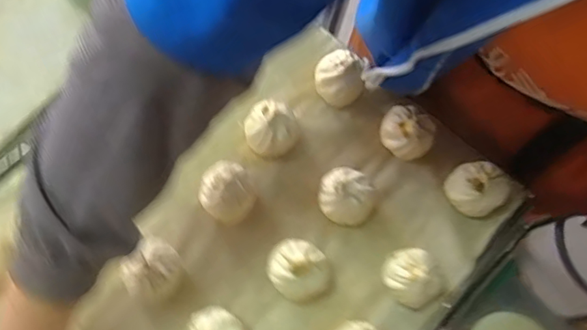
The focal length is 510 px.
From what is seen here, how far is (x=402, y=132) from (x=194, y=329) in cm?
27.0

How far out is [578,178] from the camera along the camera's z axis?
543 millimetres

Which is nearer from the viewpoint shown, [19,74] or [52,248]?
[52,248]

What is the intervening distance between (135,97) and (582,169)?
0.457 m

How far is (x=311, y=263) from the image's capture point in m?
0.453

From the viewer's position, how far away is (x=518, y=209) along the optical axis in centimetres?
53.2

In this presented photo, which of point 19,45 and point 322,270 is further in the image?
point 19,45

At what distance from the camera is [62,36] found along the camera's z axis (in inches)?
20.48

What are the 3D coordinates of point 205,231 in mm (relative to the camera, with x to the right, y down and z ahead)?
(-87, 66, 496)

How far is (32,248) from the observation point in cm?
32.2

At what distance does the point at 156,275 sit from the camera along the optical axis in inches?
17.42

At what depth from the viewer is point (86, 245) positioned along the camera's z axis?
314 mm

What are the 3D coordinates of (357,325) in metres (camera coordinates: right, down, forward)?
(0.055, 0.140, 0.445)

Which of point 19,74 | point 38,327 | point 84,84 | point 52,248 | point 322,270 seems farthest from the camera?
point 19,74

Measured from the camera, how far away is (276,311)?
1.592 feet

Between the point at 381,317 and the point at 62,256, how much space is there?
11.66 inches

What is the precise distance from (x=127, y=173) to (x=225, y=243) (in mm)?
220

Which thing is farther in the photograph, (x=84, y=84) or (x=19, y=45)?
(x=19, y=45)

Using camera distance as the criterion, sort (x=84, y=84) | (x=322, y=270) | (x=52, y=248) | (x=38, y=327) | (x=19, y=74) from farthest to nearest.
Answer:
(x=19, y=74), (x=322, y=270), (x=38, y=327), (x=52, y=248), (x=84, y=84)

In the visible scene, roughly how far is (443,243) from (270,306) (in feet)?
0.586

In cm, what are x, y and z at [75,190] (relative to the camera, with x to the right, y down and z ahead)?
(-13.1, 1.5, 29.5)

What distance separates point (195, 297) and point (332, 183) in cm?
17.0

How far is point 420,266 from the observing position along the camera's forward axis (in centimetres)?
46.1
